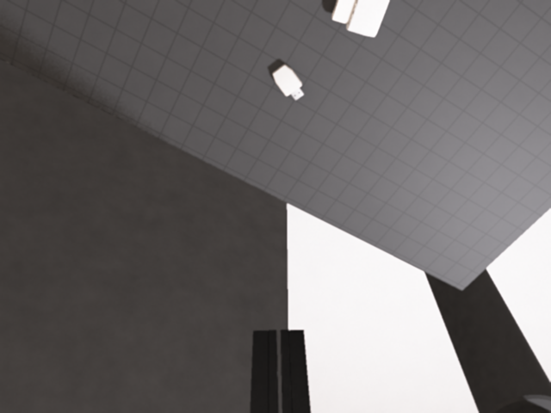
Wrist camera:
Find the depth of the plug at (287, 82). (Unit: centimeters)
33.8 centimetres.

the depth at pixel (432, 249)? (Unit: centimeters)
It's roughly 42.6 centimetres from the lens.

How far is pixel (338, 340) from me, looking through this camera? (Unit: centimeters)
Estimated at 152.8 centimetres.

